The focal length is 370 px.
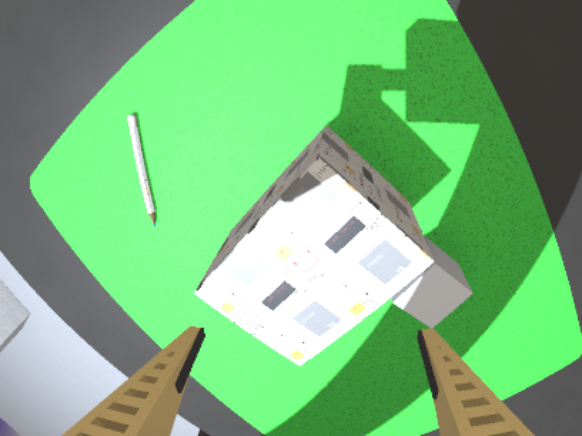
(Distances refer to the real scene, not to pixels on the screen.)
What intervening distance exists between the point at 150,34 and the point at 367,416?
0.44 m

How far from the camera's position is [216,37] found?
0.764ft

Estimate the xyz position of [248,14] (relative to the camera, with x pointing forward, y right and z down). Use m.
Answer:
(0.224, -0.032, -0.138)

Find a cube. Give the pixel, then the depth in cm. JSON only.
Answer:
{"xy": [434, 289], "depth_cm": 24.5}

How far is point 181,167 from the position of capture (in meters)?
0.28

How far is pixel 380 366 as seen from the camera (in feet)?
1.12

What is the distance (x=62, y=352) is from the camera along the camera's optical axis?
1804 millimetres

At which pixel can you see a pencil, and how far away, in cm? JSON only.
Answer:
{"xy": [141, 167], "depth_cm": 27.6}

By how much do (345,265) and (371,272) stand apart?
0.01 meters

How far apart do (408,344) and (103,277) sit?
30.8 cm

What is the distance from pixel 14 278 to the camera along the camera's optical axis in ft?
5.30

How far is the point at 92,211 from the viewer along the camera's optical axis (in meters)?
0.31

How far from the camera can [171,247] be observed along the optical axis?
31.0 centimetres

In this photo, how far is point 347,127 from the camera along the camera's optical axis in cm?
24.8

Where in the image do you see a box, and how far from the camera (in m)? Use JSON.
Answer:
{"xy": [315, 252], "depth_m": 0.192}

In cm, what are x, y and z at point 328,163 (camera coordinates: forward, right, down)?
(17.6, 1.8, -2.7)
